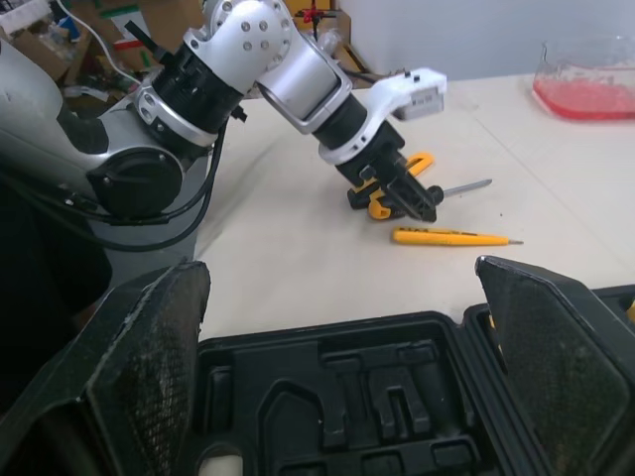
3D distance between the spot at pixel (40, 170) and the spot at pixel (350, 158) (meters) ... 0.23
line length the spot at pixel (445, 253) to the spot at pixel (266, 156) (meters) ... 0.27
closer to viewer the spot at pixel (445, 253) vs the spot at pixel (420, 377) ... spot at pixel (420, 377)
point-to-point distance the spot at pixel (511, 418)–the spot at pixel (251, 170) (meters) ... 0.38
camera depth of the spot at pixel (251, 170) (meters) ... 0.50
